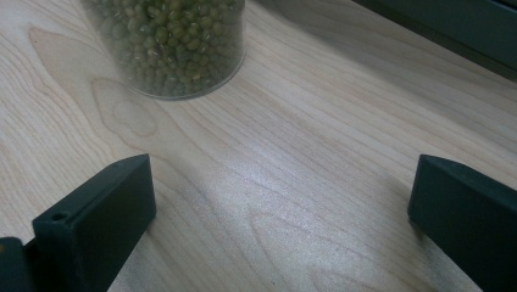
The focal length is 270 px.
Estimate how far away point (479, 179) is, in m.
0.064
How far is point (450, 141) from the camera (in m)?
0.102
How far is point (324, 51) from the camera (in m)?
0.124
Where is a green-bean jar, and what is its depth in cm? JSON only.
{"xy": [173, 39], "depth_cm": 8.9}
